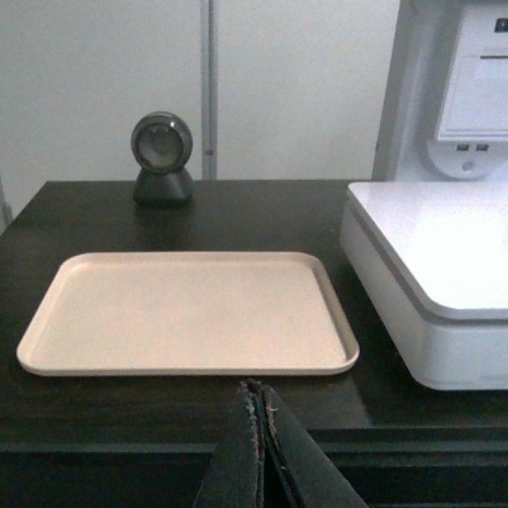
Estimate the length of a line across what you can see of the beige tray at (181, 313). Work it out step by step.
Actual size: about 30.8 cm
Endpoints: (35, 314), (343, 313)
Apparent size = sqrt((343 - 35)^2 + (314 - 313)^2) = 308 px
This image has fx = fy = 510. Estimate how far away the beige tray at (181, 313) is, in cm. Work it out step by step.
Depth = focal length * actual size / apparent size = 510 * 30.8 / 308 = 51.0 cm
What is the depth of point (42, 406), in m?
0.415
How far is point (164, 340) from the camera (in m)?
0.487
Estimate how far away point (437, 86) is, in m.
0.602
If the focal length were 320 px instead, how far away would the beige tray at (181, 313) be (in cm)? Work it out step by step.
Depth = focal length * actual size / apparent size = 320 * 30.8 / 308 = 32.0 cm
